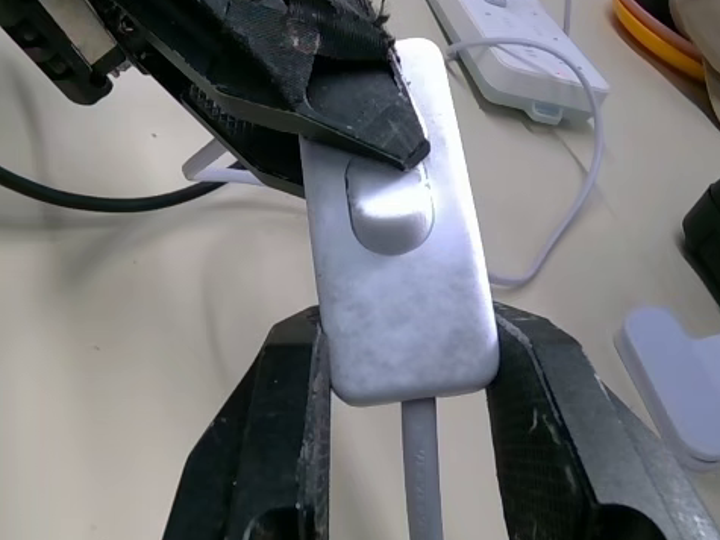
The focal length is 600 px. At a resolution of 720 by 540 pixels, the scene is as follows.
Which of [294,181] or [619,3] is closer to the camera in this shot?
[294,181]

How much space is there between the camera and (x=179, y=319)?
199 mm

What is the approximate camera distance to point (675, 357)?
0.254 metres

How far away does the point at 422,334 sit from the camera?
87 millimetres

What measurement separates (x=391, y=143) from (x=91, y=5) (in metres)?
0.064

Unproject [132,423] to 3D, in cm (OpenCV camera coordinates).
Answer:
(-6.6, 4.5, 17.3)

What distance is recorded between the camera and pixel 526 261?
0.283m

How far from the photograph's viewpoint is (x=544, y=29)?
1.323 ft

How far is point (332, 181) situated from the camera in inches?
3.61

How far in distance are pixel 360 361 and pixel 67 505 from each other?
0.113 m

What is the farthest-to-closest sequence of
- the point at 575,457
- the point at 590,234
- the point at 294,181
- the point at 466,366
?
the point at 590,234 > the point at 294,181 > the point at 466,366 > the point at 575,457

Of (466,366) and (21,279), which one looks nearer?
(466,366)

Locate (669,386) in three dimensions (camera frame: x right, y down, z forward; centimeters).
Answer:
(12.6, 4.7, 24.5)

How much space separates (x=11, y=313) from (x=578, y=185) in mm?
290

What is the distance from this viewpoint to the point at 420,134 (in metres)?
0.089

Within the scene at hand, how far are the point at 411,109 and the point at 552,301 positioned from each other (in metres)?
0.200

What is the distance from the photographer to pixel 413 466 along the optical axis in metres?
0.091

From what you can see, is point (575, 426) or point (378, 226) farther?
point (378, 226)

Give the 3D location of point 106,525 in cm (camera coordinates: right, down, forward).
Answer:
(-6.6, 6.7, 15.4)

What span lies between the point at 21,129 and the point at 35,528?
0.149 m

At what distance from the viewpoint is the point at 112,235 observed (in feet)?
0.690

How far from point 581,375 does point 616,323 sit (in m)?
0.225

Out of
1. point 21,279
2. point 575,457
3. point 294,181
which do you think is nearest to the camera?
point 575,457
